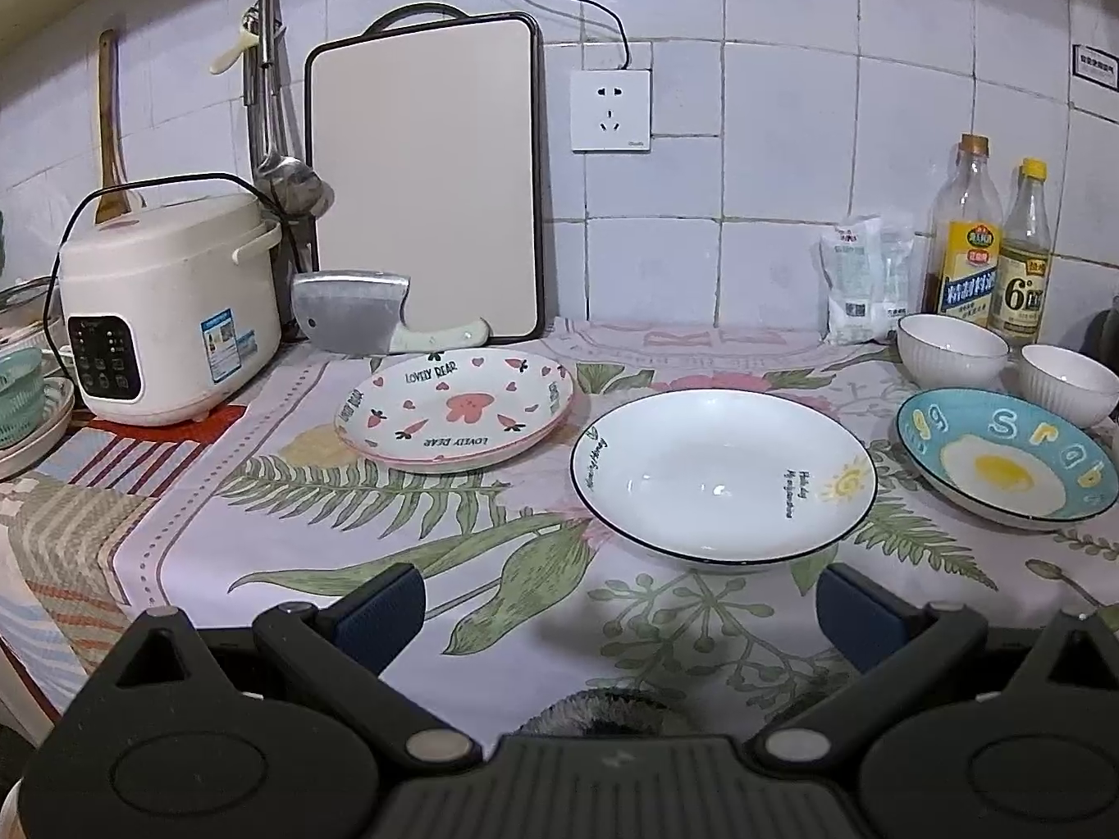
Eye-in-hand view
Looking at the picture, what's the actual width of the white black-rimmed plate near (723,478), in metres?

0.201 metres

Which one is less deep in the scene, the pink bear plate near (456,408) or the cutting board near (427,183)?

The pink bear plate

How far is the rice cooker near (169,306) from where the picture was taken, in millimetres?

455 millimetres

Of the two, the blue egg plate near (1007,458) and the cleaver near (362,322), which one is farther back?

The cleaver

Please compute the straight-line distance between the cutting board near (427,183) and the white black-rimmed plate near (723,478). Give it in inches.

17.7 inches

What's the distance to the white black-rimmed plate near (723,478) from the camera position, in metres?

0.423 metres

